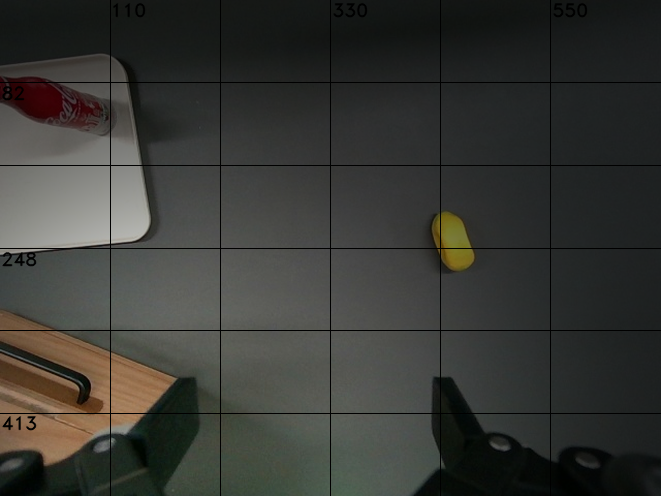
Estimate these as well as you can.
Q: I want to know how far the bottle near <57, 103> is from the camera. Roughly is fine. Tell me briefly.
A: Estimated at 0.46 meters.
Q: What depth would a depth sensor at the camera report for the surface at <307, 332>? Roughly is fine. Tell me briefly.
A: 0.60 meters or so.
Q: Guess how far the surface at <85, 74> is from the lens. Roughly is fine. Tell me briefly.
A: 0.56 meters from the camera.
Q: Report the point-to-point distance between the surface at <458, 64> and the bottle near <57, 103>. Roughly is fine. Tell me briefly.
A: Estimated: 0.51 meters.
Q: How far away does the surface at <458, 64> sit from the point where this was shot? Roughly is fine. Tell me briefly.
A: The camera is 0.54 meters from the surface at <458, 64>.
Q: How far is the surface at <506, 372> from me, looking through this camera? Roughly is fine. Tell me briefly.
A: About 0.60 meters.
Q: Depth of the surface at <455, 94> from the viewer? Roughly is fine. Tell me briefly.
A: Depth: 0.55 meters.
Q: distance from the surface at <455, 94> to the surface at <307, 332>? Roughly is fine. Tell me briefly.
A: approx 0.40 meters
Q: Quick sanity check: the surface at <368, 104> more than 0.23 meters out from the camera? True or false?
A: True
